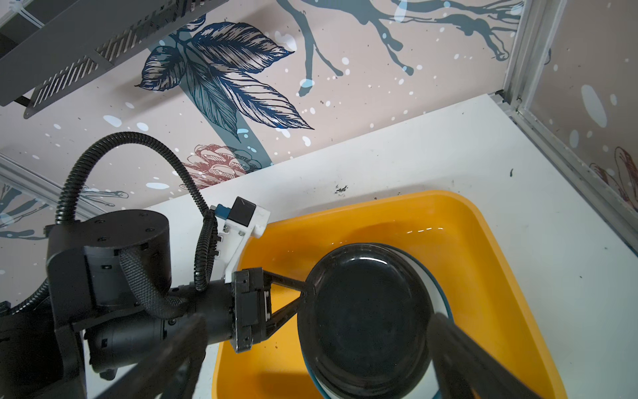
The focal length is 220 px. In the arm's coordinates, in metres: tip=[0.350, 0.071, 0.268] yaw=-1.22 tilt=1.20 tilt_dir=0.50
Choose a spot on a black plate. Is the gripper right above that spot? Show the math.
Black plate: pixel (375, 339)
Where the gripper would land: (387, 372)
Error right in the image ≈ -0.008 m
Error up in the image ≈ 0.027 m
Image right, in the arm's axes = (cos(yaw), sin(yaw)) = (cos(-1.22), sin(-1.22)) = (0.344, -0.939)
Image up, in the arm's axes = (-sin(yaw), cos(yaw)) = (0.939, 0.344)
Move = error right × image right + error up × image up = -0.008 × (0.344, -0.939) + 0.027 × (0.939, 0.344) = (0.023, 0.017) m
New position = tip + move = (0.350, 0.071) + (0.023, 0.017) = (0.373, 0.088) m
Distance to move = √(0.023² + 0.017²) = 0.029 m
Lined up (within 0.02 m)? 0.029 ≥ 0.02, so no
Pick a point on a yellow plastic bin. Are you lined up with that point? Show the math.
Yellow plastic bin: pixel (430, 223)
Where the gripper would land: (387, 372)
Error right in the image ≈ 0.094 m
Error up in the image ≈ 0.171 m
Image right, in the arm's axes = (cos(yaw), sin(yaw)) = (cos(-1.22), sin(-1.22)) = (0.344, -0.939)
Image up, in the arm's axes = (-sin(yaw), cos(yaw)) = (0.939, 0.344)
Move = error right × image right + error up × image up = 0.094 × (0.344, -0.939) + 0.171 × (0.939, 0.344) = (0.193, -0.029) m
New position = tip + move = (0.350, 0.071) + (0.193, -0.029) = (0.543, 0.042) m
Distance to move = √(0.193² + (-0.029)²) = 0.195 m
Lined up (within 0.02 m)? 0.195 ≥ 0.02, so no
